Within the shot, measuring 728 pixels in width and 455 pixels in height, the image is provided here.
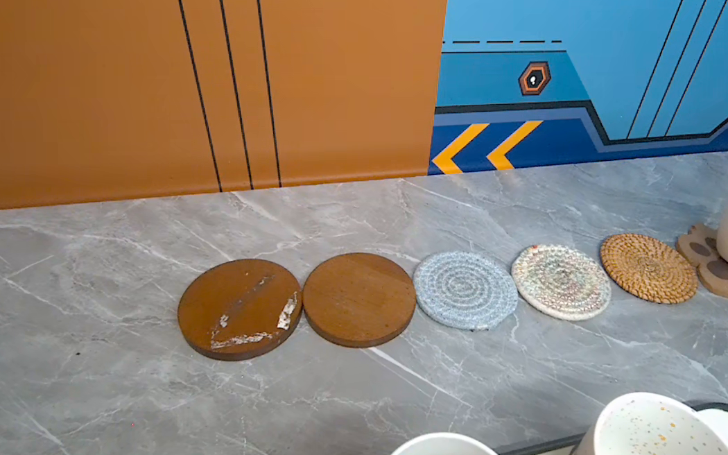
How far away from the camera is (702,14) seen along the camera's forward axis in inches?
23.43

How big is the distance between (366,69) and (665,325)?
422mm

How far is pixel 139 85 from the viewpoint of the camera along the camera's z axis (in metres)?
0.536

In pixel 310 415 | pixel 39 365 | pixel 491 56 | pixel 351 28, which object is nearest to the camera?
pixel 310 415

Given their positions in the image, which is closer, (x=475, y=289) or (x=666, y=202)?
(x=475, y=289)

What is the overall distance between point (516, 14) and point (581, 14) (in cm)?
8.9

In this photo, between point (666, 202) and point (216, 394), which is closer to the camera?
point (216, 394)

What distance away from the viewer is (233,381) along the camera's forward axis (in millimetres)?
397

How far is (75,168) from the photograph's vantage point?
1.897ft

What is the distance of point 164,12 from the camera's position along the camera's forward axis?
0.500 metres

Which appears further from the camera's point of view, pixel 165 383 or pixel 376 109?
pixel 376 109

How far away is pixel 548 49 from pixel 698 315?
34.9cm

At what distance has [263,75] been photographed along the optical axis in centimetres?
55.0

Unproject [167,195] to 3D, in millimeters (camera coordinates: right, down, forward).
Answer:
(-239, -35, 616)

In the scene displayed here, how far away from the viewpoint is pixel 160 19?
1.646 feet

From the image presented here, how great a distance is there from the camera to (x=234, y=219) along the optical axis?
55.4 cm

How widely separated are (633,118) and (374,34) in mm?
418

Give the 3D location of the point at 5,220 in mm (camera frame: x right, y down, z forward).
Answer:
(-375, -4, 547)

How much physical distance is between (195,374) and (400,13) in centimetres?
40.5

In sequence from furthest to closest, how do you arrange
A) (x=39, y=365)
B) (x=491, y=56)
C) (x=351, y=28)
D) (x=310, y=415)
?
1. (x=491, y=56)
2. (x=351, y=28)
3. (x=39, y=365)
4. (x=310, y=415)

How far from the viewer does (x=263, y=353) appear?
416mm

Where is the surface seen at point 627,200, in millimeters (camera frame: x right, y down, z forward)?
(359, -34, 598)

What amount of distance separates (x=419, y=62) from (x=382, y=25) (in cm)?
6.1
